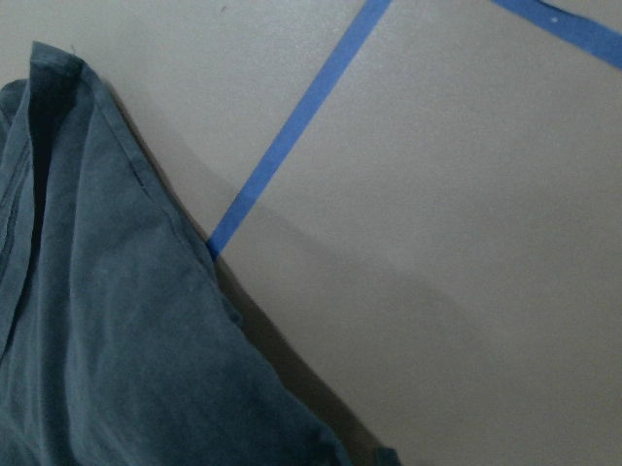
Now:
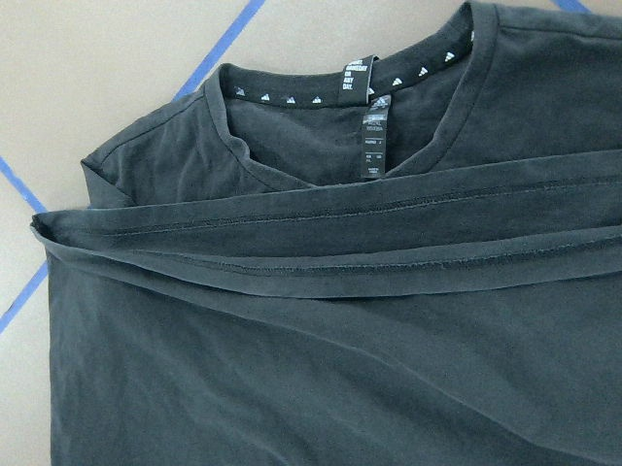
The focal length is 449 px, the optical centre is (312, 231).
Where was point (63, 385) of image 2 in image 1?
out of view
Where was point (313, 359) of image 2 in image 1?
out of view
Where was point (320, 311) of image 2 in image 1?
out of view
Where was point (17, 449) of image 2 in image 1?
out of view
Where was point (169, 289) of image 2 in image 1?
out of view
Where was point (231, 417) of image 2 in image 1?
out of view
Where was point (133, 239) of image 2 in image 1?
out of view
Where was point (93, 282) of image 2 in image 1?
out of view
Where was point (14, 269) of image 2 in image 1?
out of view
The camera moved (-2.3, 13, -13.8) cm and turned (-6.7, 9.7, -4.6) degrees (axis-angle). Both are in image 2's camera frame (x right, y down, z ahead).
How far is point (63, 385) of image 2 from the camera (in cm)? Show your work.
In image 1: out of view, so can't triangulate
Depth ≈ 40.1 cm
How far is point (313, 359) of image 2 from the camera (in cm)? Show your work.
In image 1: out of view, so can't triangulate
Depth ≈ 33.4 cm
